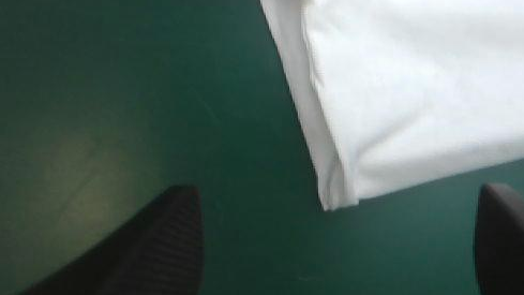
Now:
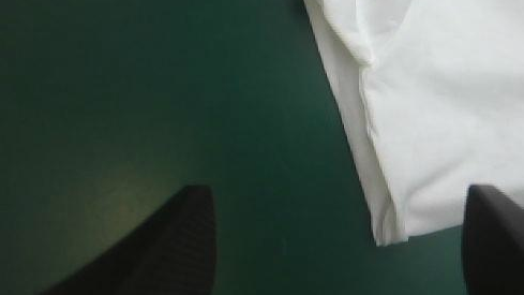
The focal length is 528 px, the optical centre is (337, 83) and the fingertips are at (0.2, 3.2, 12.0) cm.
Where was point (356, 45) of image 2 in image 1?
out of view
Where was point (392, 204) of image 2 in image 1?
[340, 165]
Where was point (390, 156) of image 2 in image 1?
[338, 109]
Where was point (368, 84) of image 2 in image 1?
[312, 24]
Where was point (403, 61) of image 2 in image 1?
out of view
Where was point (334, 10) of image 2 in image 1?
out of view
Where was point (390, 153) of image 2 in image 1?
[338, 106]
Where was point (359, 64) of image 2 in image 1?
[301, 0]
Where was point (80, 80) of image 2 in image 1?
out of view
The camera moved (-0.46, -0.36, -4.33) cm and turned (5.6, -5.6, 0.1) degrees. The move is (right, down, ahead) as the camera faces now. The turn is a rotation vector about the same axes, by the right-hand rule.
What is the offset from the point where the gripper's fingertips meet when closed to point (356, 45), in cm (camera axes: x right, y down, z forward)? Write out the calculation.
Match in image 1: out of view, so can't triangulate
Depth ~ 26.4 cm
Right of the camera = (x - centre x) * depth / focal length = (356 - 337) * 26.4 / 528 = 0.9 cm
Down from the camera = (y - centre y) * depth / focal length = (45 - 83) * 26.4 / 528 = -1.9 cm
From the fingertips = (right, down, depth) - fingertips = (0.9, -1.9, 26.4) - (0.2, 3.2, 12.0) = (0.7, -5.1, 14.4) cm
Between the fingers? no
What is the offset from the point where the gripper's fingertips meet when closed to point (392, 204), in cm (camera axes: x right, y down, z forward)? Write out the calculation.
Match in image 1: (340, 165)
Lens distortion: small
Without the rotation = (340, 165) rotated by (-5.6, 5.6, -0.1) degrees = (393, 219)
Parallax in y = 219 - 204 = 15 px
Pixels from centre = 219 - 83 = 136 px
Depth = (focal length * move down - pixels from centre * move ahead) / parallax = (528 * (-0.36) - 136 * (-4.33)) / 15 = (-190.08 - (-588.88)) / 15 = 398.8 / 15 = 26.6 cm
Right of the camera = (x - centre x) * depth / focal length = (392 - 337) * 26.6 / 528 = 2.8 cm
Down from the camera = (y - centre y) * depth / focal length = (204 - 83) * 26.6 / 528 = 6.1 cm
From the fingertips = (right, down, depth) - fingertips = (2.8, 6.1, 26.6) - (0.2, 3.2, 12.0) = (2.6, 2.9, 14.6) cm
Between the fingers? no
